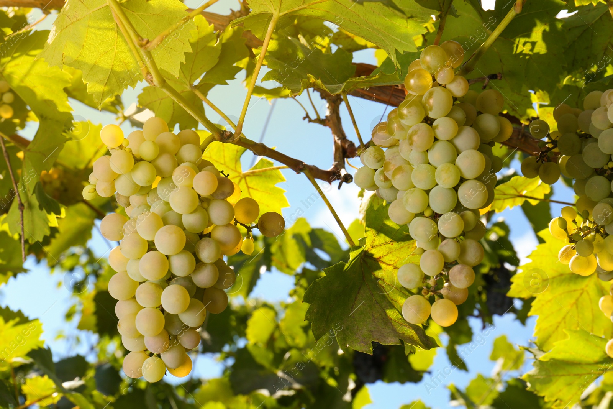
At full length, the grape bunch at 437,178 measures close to 0.161 m.
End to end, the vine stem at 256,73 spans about 0.080 m.
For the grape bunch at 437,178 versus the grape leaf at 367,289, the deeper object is the grape leaf.
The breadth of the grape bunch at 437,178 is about 0.083 m.
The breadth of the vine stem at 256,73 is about 0.003 m.
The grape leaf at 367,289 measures 0.100 m across.
